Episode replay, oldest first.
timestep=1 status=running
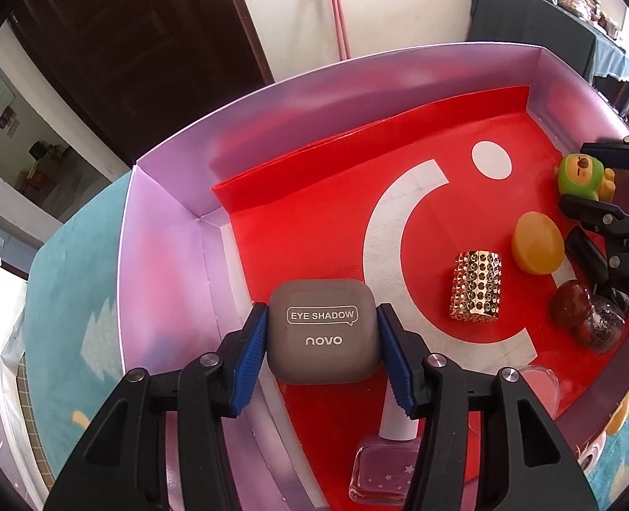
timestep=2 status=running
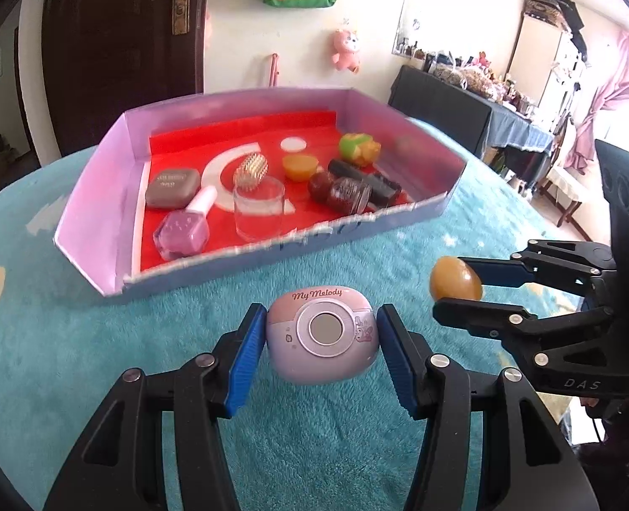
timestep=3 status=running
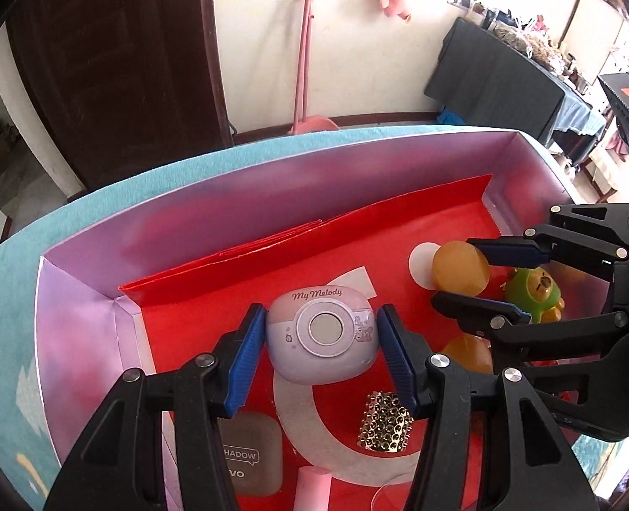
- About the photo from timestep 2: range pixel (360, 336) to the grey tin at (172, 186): 7.8 in
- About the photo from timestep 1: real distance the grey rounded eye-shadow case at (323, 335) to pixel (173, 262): 3.4 in
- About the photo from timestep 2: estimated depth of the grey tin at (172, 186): 7.9 in
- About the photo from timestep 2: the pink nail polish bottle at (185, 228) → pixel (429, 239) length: 8.0 in
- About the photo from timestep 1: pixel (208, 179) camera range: 5.5 in
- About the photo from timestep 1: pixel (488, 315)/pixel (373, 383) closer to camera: pixel (488, 315)
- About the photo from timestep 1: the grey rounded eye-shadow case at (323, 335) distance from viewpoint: 4.0 in
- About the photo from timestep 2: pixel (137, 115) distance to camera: 8.6 in
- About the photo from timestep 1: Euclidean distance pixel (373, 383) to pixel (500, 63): 8.7 in
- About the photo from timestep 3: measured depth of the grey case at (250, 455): 3.5 in
